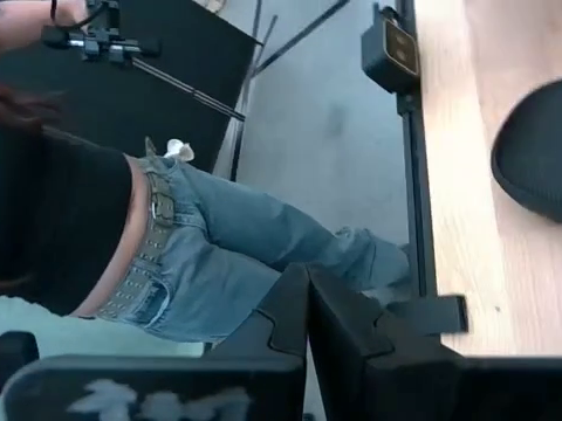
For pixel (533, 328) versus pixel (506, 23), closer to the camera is pixel (533, 328).
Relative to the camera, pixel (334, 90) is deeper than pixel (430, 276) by 63.4 in.
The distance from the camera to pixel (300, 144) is 78.1 in.
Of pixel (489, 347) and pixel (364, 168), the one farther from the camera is pixel (364, 168).
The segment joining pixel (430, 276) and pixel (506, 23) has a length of 7.8 in.
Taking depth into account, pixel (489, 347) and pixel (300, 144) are 70.9 in apart.
